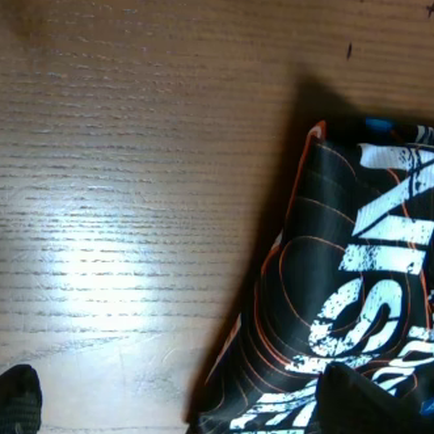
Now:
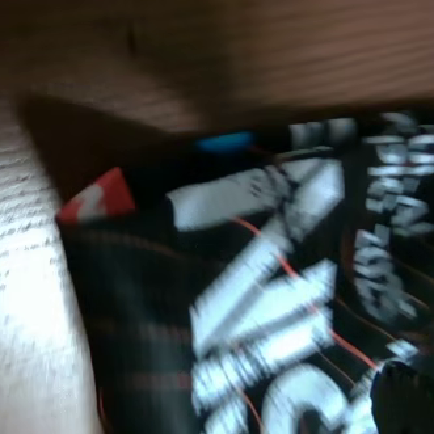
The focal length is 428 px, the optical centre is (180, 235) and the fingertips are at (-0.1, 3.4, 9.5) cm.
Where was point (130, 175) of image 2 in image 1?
[328, 126]
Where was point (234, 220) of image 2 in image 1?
[389, 171]
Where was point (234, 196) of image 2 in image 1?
[391, 158]
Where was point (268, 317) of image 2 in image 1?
[386, 236]
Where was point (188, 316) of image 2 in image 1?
[356, 214]
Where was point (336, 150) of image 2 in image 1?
out of view
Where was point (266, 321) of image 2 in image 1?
[385, 238]
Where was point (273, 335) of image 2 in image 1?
[384, 249]
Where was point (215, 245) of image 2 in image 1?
[375, 181]
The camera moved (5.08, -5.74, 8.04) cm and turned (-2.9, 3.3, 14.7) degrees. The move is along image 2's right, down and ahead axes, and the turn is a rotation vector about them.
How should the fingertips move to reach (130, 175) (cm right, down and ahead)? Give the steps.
In image 1: (328, 126)
Lens distortion: small
Without the rotation = (328, 126) rotated by (2.9, -3.3, -14.7) degrees = (268, 74)
Shift in x = 268 − 130 = 138 px
Pixels from centre = 268 − 180 = 88 px
Depth = (focal length × move right − pixels from centre × move ahead) ÷ shift = (428 × 5.08 − 88 × 8.04) ÷ 138 = (2174.24 − 707.52) ÷ 138 = 1466.72 ÷ 138 = 10.6 cm
Right of the camera = (x − centre x) × depth ÷ focal length = (130 − 180) × 10.6 ÷ 428 = -1.2 cm
Down from the camera = (y − centre y) × depth ÷ focal length = (175 − 235) × 10.6 ÷ 428 = -1.5 cm
Offset = (right, down, depth) − fingertips = (-1.2, -1.5, 10.6) − (-0.1, 3.4, 9.5) = (-1.1, -4.9, 1.1) cm
If I closed now, would that point be between the fingertips? no
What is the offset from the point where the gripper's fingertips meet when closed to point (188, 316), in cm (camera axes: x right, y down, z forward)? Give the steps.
In image 1: (356, 214)
Lens distortion: small
Without the rotation = (356, 214) rotated by (2.9, -3.3, -14.7) degrees = (316, 153)
Shift in y = 153 − 316 = -163 px
Pixels from centre = 153 − 235 = -82 px
Depth = (focal length × move down − pixels from centre × move ahead) ÷ shift = (428 × (-5.74) − (-82) × 8.04) ÷ (-163) = (-2456.72 − (-659.28)) ÷ (-163) = -1797.44 ÷ (-163) = 11.0 cm
Right of the camera = (x − centre x) × depth ÷ focal length = (188 − 180) × 11.0 ÷ 428 = 0.2 cm
Down from the camera = (y − centre y) × depth ÷ focal length = (316 − 235) × 11.0 ÷ 428 = 2.1 cm
Offset = (right, down, depth) − fingertips = (0.2, 2.1, 11.0) − (-0.1, 3.4, 9.5) = (0.3, -1.3, 1.5) cm
If I closed now, would that point be between the fingertips? no
